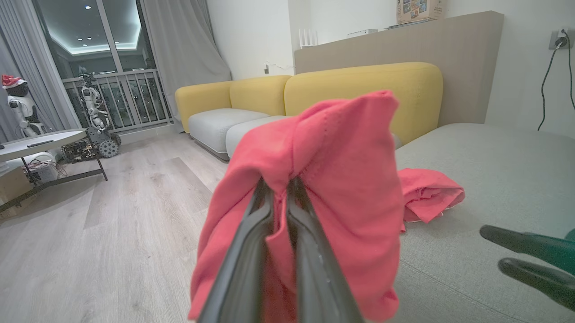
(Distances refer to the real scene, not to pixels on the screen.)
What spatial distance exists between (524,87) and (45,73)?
4.31 m

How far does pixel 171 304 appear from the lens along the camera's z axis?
0.74 meters

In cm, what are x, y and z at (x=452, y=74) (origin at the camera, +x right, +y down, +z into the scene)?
(89.1, -42.5, 114.3)

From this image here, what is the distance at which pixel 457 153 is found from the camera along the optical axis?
75.9cm

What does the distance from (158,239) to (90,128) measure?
88.75 inches

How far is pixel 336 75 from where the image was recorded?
1491mm

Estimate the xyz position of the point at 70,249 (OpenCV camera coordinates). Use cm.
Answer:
(-109.4, 49.0, 105.6)

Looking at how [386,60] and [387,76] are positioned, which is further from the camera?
[386,60]

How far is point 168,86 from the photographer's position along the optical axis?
10.513 ft

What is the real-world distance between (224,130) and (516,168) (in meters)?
1.69

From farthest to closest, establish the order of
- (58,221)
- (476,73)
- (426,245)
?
(58,221)
(476,73)
(426,245)

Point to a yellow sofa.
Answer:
(359, 89)

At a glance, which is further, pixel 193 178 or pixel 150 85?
pixel 150 85

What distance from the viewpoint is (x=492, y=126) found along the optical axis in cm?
100.3

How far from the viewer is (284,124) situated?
10.1 centimetres

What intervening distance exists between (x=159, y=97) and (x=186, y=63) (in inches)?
26.68

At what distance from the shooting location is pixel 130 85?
3.13 m

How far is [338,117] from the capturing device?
0.265ft
